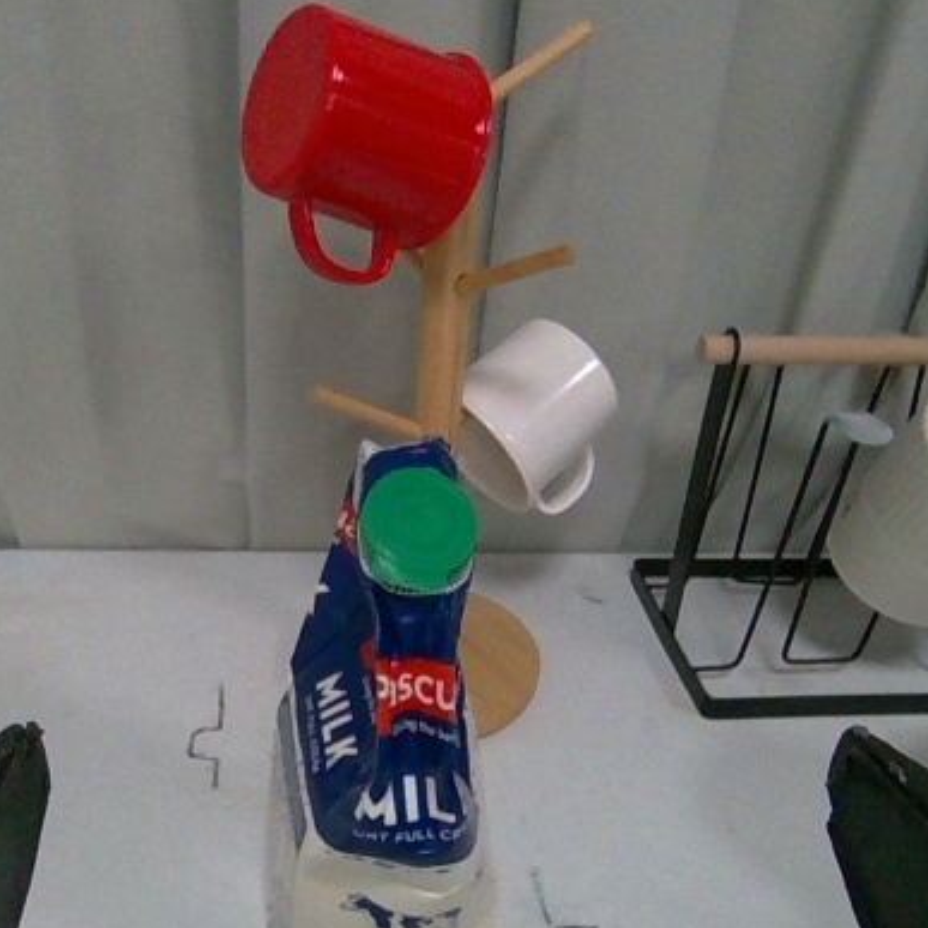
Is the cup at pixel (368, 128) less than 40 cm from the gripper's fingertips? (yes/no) yes
